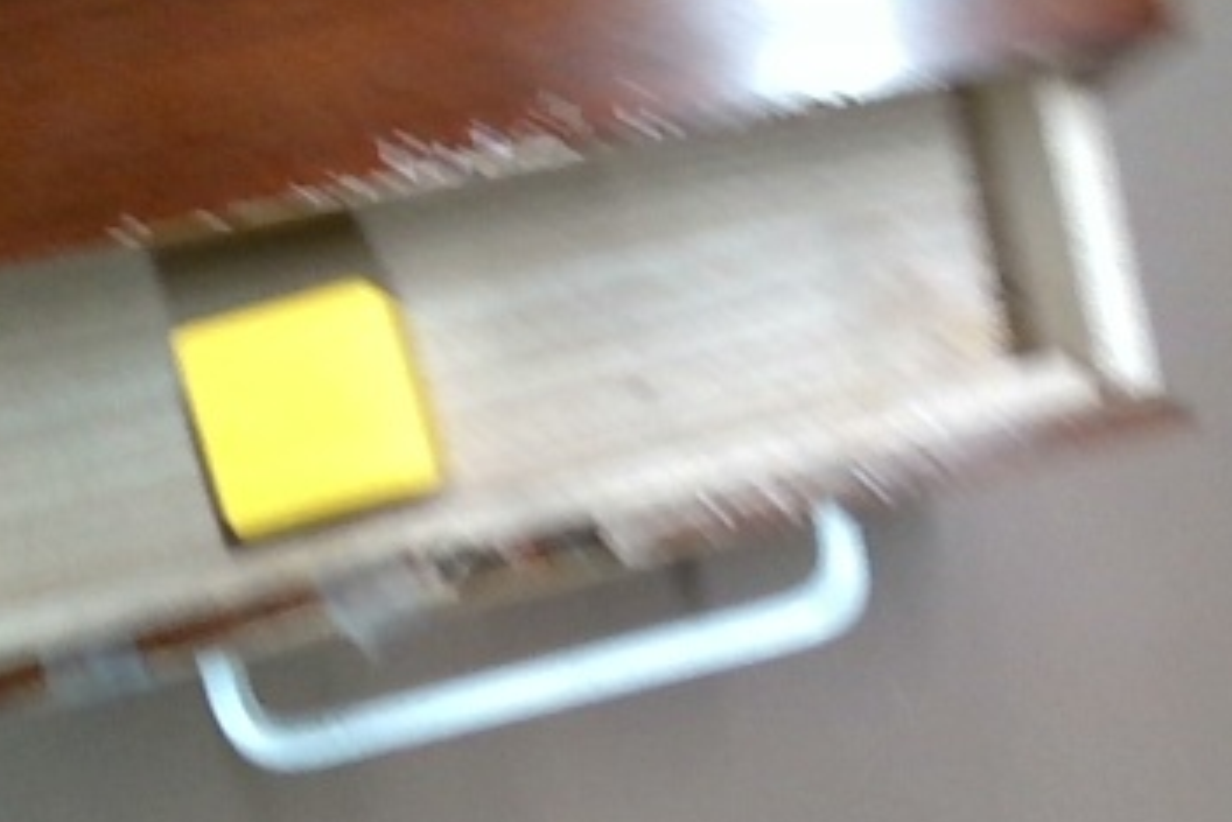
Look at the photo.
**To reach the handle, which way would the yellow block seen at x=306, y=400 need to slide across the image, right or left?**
Right.

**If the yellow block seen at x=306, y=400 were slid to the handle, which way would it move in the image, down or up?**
Down.

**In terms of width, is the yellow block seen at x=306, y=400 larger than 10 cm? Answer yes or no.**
No.

